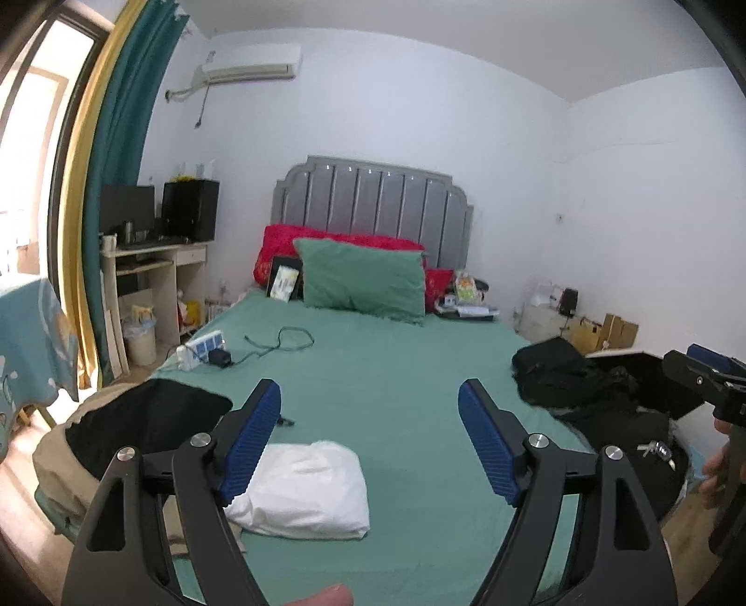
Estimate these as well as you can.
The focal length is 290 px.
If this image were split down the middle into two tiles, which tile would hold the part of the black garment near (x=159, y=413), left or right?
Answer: Left.
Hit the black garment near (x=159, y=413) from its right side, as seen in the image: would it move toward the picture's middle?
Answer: No.
